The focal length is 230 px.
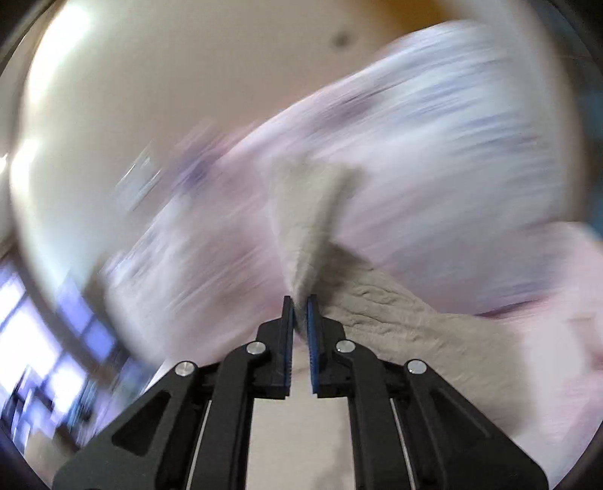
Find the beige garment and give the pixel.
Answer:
(396, 313)

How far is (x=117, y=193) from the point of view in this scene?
1.565 ft

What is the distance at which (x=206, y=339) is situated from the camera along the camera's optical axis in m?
0.437

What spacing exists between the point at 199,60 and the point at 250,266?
1.291ft

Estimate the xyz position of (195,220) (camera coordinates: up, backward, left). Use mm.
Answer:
(40, -347, 173)

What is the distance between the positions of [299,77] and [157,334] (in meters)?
0.622

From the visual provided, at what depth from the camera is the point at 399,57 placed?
0.633 feet

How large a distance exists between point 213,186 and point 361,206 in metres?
0.232

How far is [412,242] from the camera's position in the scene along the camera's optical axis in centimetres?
24.0

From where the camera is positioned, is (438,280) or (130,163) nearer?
(438,280)

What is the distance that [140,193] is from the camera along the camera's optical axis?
45.8 centimetres

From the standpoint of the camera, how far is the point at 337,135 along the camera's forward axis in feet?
0.823

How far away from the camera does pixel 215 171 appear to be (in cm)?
34.0

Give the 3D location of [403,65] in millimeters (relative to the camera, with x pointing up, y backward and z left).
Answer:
(215, -194, -121)

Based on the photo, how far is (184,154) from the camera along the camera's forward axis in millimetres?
362

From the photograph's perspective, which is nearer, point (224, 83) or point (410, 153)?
point (410, 153)

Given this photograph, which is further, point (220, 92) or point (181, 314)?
point (181, 314)

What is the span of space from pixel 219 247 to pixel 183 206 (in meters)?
0.093
